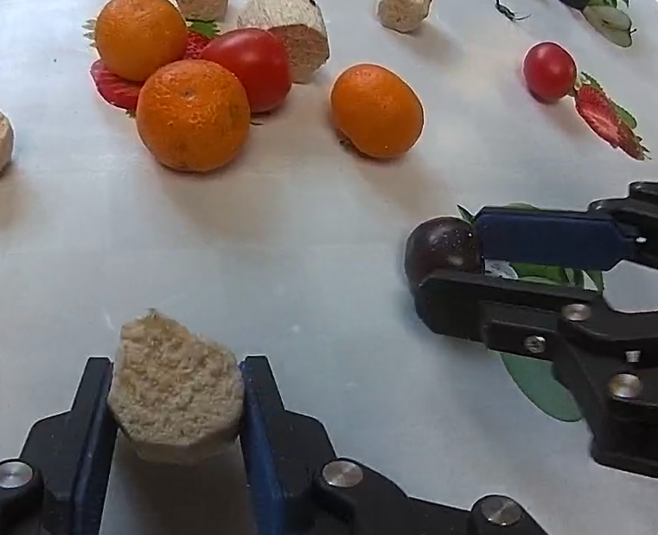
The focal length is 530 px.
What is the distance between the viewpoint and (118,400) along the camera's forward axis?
9.5 cm

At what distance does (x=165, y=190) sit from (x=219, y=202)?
1.8 cm

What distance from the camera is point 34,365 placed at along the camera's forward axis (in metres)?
0.121

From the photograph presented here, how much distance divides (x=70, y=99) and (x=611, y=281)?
0.788ft

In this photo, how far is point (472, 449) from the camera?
156mm

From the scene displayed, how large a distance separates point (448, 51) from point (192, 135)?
178mm

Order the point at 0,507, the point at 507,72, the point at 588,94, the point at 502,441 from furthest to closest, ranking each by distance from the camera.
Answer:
the point at 588,94 → the point at 507,72 → the point at 502,441 → the point at 0,507

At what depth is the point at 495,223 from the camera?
0.180 m

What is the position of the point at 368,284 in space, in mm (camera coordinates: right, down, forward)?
(13, 5, 172)

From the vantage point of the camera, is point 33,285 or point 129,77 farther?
point 129,77

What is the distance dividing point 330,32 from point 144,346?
0.192 meters

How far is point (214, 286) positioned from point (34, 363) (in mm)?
56

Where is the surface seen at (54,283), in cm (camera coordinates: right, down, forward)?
(-7.6, 0.5, 13.4)

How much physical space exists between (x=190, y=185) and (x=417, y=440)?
10.6 cm

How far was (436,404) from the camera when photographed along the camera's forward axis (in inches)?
6.27

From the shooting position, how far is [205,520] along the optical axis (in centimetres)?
11.9

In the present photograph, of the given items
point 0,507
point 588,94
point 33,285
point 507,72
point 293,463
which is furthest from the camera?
point 588,94

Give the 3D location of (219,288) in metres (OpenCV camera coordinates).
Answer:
(-0.032, 0.006, 0.152)

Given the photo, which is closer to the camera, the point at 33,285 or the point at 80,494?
the point at 80,494

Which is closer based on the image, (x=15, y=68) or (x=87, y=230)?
(x=87, y=230)

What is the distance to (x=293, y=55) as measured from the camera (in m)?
0.199

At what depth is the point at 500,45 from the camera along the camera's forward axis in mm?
296

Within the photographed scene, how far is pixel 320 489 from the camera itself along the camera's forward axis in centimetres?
8.1
